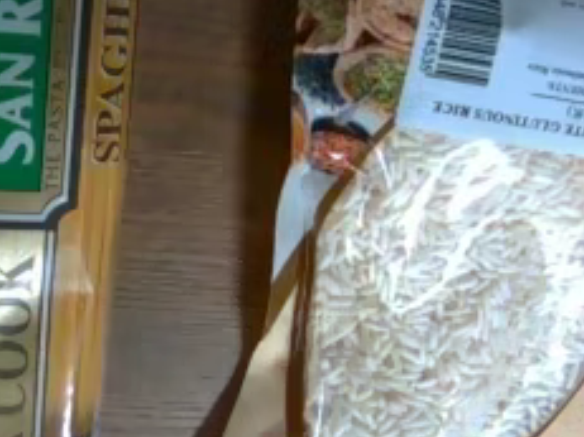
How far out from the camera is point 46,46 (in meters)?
0.15

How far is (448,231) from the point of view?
0.652 ft

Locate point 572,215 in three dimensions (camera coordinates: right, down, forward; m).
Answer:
(0.061, -0.001, 0.205)

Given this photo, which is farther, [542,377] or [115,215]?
[542,377]

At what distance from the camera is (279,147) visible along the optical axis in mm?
201

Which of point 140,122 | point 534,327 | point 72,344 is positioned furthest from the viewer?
point 534,327

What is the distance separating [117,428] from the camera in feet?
0.67

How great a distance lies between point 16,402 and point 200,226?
0.06 metres

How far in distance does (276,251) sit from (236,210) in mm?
14

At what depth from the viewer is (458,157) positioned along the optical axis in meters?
0.19

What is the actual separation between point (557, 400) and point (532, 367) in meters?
0.01

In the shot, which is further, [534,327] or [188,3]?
[534,327]

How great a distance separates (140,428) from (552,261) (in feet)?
0.35

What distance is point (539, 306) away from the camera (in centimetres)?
21.3

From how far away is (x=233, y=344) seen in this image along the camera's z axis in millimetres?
208

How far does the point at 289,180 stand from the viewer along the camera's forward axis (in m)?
0.19

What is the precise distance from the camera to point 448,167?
0.19 m

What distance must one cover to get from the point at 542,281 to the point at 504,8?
65 mm

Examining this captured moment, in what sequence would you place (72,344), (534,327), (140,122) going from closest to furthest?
1. (72,344)
2. (140,122)
3. (534,327)

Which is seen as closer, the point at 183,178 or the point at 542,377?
the point at 183,178

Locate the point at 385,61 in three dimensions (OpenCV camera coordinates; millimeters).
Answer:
(19, -33, 183)

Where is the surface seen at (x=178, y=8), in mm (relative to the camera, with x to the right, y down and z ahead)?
(-26, -48, 187)

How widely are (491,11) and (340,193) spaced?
0.161ft
